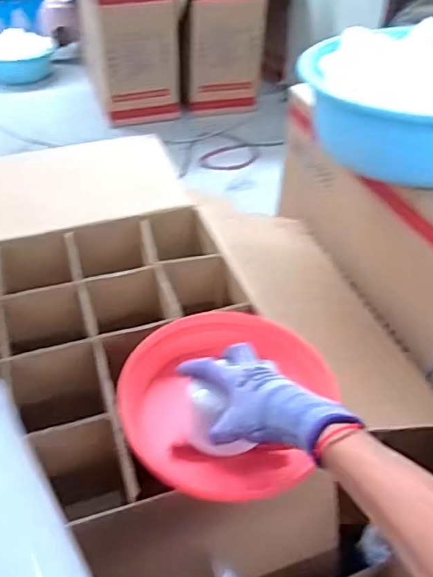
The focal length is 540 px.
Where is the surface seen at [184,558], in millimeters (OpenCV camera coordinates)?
(-36, 300, 606)

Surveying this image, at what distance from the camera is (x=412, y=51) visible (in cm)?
89.7

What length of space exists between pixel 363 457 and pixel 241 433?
4.88 inches

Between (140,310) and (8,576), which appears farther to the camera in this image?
(140,310)

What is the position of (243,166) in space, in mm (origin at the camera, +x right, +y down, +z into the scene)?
(99, -458, 2012)

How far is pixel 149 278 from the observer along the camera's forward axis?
2.642 feet

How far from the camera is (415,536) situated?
1.122ft

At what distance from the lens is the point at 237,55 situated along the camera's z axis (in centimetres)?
224.9

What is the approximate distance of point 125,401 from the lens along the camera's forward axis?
575 millimetres

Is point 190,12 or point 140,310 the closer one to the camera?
point 140,310

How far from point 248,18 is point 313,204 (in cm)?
141.7

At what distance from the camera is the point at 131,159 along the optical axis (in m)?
1.026

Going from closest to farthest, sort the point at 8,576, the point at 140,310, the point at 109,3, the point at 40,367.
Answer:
the point at 8,576 < the point at 40,367 < the point at 140,310 < the point at 109,3

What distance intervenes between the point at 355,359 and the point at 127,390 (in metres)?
0.348

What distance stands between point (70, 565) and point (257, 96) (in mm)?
2297

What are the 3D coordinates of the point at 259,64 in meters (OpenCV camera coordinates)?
(0.182, -0.966, 2.308)

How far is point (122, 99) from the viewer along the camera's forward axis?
2.198 meters

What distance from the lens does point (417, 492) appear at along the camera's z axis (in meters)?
0.357

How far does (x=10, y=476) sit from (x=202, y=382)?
0.827 feet

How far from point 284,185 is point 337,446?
2.942ft

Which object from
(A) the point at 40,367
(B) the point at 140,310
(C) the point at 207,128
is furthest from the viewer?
(C) the point at 207,128

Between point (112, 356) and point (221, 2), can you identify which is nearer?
point (112, 356)

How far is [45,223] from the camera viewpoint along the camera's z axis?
3.200 ft
